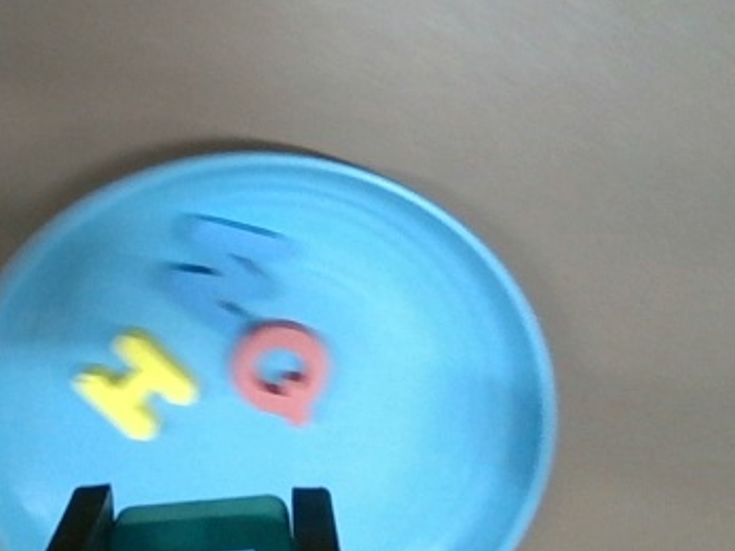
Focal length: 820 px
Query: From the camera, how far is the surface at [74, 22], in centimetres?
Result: The surface at [74, 22] sits about 24.3cm away.
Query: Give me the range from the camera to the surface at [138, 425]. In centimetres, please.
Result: Roughly 28.1cm from the viewpoint.
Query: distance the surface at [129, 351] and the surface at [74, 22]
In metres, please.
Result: Close to 0.110m.
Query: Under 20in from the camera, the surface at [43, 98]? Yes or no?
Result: Yes
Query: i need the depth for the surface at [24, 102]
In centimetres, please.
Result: It's roughly 24.8cm from the lens.
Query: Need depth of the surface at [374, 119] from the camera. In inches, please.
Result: 10.6in.
